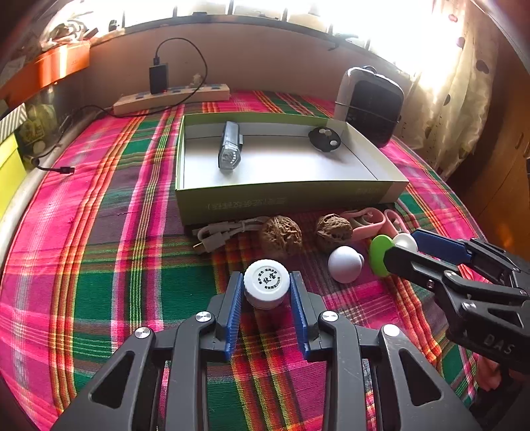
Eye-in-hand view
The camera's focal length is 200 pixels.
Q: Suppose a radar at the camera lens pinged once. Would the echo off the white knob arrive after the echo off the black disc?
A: no
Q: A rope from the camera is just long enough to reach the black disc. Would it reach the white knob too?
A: yes
